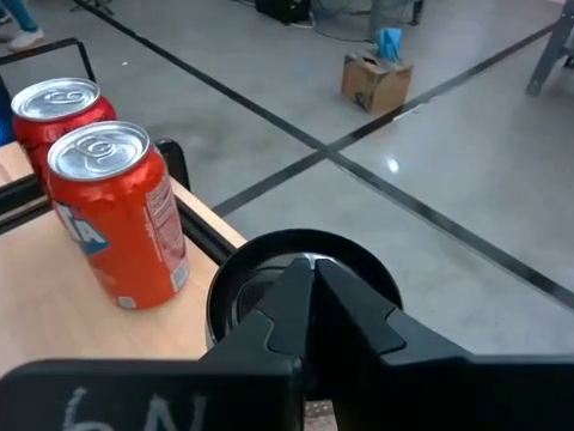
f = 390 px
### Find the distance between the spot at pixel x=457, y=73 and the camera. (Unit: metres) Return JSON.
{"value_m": 2.53}

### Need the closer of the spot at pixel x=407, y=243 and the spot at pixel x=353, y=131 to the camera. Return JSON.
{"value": "spot at pixel x=407, y=243"}

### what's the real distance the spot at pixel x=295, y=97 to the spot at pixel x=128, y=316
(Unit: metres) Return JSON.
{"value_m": 2.16}

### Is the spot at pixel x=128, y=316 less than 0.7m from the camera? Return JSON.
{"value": true}

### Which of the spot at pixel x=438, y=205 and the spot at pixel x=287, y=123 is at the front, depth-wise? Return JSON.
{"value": "spot at pixel x=438, y=205"}

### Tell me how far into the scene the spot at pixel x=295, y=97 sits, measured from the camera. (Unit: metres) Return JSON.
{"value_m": 2.28}

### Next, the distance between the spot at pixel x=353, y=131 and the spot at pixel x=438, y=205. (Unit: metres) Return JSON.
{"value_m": 0.63}

